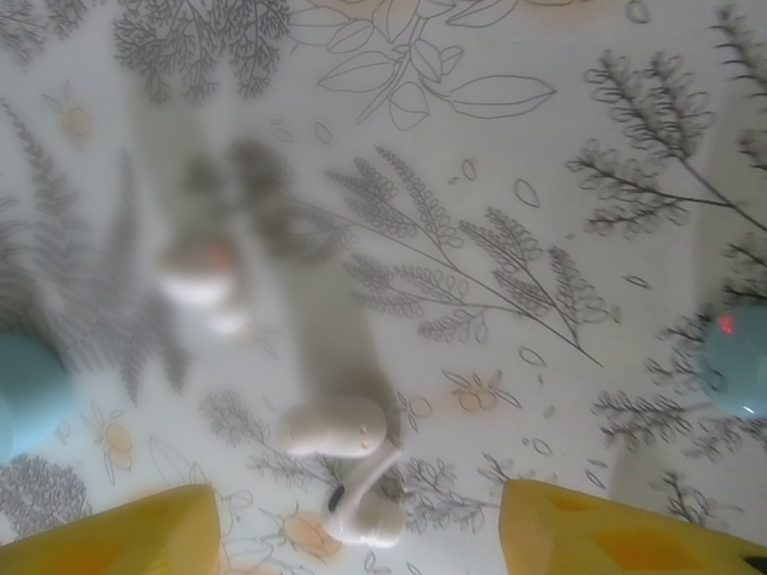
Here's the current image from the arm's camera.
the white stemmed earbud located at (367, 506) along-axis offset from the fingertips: 3.0 centimeters
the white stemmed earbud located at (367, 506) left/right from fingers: 0.3 centimeters to the right
